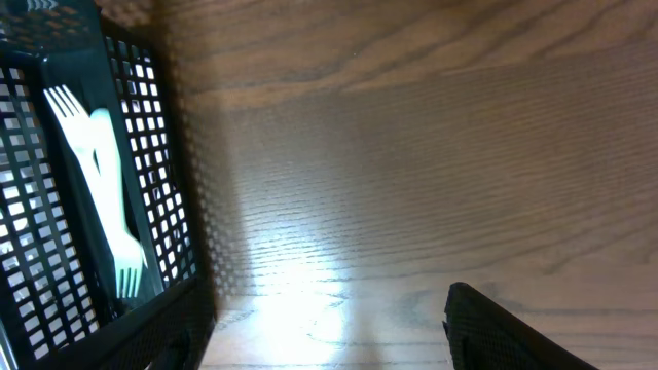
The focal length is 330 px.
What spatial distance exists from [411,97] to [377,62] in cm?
3.8

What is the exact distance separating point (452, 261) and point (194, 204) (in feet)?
0.761

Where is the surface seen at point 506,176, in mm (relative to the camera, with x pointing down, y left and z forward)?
(-6, -147, 270)

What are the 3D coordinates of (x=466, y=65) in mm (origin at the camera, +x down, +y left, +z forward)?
(-91, -107, 254)

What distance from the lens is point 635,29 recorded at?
0.787ft

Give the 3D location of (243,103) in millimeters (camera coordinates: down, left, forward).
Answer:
(-66, 68, 272)

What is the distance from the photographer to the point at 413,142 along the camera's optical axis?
0.270 meters

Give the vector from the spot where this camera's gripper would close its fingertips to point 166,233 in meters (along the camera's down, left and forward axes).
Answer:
(0.001, 0.115, 0.145)

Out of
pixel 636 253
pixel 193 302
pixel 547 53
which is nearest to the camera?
pixel 193 302

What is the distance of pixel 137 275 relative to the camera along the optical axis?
0.963 feet

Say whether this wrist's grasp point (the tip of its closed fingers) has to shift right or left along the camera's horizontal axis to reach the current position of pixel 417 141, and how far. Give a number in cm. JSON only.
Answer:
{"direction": "right", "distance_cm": 7.4}

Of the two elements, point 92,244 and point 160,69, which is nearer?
point 160,69

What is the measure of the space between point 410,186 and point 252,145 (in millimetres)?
137

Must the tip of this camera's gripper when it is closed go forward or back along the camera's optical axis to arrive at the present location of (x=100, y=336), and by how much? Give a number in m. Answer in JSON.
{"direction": "back", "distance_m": 0.036}

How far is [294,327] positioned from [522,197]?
0.233 m

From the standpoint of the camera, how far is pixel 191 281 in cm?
8.5

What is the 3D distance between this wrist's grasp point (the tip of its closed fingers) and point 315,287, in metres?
0.218

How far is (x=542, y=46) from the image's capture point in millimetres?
247

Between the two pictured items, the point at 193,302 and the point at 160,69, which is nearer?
the point at 193,302

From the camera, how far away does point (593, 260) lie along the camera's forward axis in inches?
11.03

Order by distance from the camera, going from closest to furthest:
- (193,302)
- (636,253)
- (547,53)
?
(193,302), (547,53), (636,253)

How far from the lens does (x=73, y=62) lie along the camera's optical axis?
26.8cm

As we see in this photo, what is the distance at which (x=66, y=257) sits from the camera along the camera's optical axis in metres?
0.278

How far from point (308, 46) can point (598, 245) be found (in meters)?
0.290

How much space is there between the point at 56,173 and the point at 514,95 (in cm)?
37.8

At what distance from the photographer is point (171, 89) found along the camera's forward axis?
274mm

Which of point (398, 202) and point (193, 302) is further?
point (398, 202)
